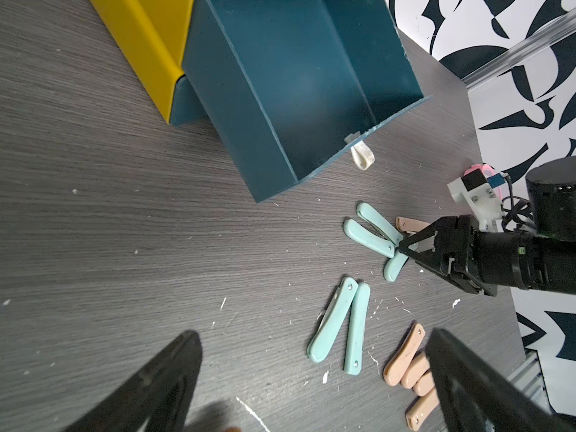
How long would a straight line from the spot at (47, 168) to the spot at (524, 351) be? (in inches) 34.4 inches
how far the spot at (302, 213) from the spot at (94, 239)
(in inches) 7.4 inches
Checking: how far is the spot at (80, 23) from the spot at (204, 59)? (in inches) 6.2 inches
I need the depth offset of the spot at (524, 351) relative to the spot at (302, 213), please. (in inches) 9.5 inches
